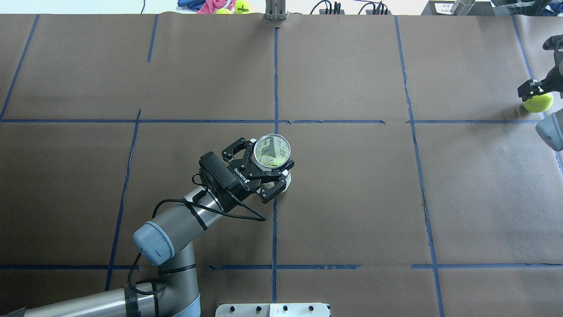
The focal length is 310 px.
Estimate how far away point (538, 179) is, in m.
0.846
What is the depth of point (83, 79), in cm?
94.2
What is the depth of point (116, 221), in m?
0.791
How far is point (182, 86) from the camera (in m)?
0.935
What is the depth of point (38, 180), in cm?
82.5
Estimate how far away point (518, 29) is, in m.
1.026
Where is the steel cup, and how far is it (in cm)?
(460, 7), 107.8 cm
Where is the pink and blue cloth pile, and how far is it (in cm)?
(202, 6), 116.2 cm
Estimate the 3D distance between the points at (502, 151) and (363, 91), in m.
0.421
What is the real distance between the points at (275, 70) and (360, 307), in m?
0.699
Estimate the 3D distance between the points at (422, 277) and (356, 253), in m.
0.167
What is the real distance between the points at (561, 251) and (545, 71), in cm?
55.9
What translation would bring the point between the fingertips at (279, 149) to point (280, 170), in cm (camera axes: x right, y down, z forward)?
0.2, 4.4, -3.8
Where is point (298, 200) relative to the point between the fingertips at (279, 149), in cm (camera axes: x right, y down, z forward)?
4.9, 13.3, 15.3
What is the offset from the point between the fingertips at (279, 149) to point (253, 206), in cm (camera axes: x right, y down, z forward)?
-7.0, 14.7, 14.9
